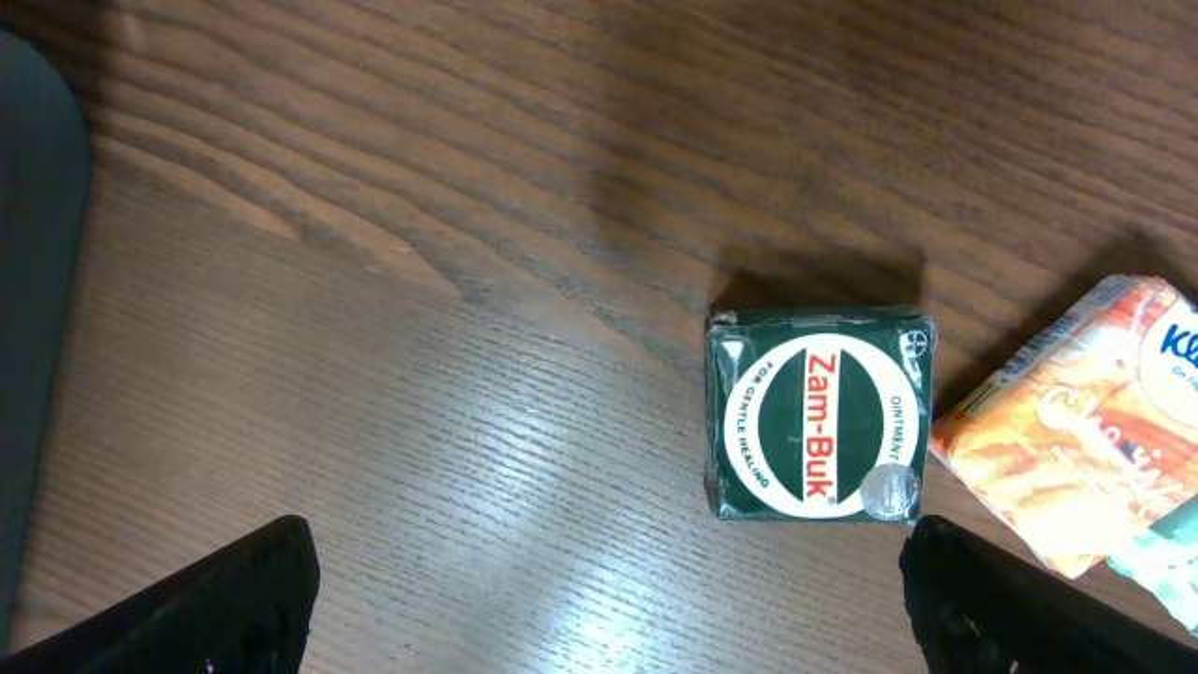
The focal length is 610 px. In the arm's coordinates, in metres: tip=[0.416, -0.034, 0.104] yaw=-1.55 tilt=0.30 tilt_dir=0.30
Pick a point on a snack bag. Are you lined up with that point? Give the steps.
Snack bag: pixel (1067, 440)
Going straight down, the gripper lands at: (629, 384)
Offset right in the image ~ 0.123 m
Offset up in the image ~ -0.005 m
Image right, in the arm's axes = (cos(yaw), sin(yaw)) = (cos(-1.55), sin(-1.55)) = (0.021, -1.000)
Image up, in the arm's axes = (-sin(yaw), cos(yaw)) = (1.000, 0.021)
Move = offset right * image right + offset up * image up = 0.123 * (0.021, -1.000) + (-0.005) * (1.000, 0.021) = (-0.002, -0.123) m
Target = tip + move = (0.416, -0.034) + (-0.002, -0.123) = (0.414, -0.157) m
Length of the move = sqrt((-0.002)**2 + (-0.123)**2) = 0.123 m
Lined up (within 0.02 m)? 0.123 >= 0.02, so no
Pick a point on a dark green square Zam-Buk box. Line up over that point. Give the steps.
Dark green square Zam-Buk box: pixel (820, 371)
Going straight down, the gripper lands at: (629, 384)
Offset right in the image ~ 0.055 m
Offset up in the image ~ 0.012 m
Image right, in the arm's axes = (cos(yaw), sin(yaw)) = (cos(-1.55), sin(-1.55)) = (0.021, -1.000)
Image up, in the arm's axes = (-sin(yaw), cos(yaw)) = (1.000, 0.021)
Move = offset right * image right + offset up * image up = 0.055 * (0.021, -1.000) + 0.012 * (1.000, 0.021) = (0.013, -0.055) m
Target = tip + move = (0.416, -0.034) + (0.013, -0.055) = (0.429, -0.089) m
Length of the move = sqrt(0.013**2 + (-0.055)**2) = 0.057 m
Lined up before moving (within 0.02 m)? 0.057 >= 0.02, so no
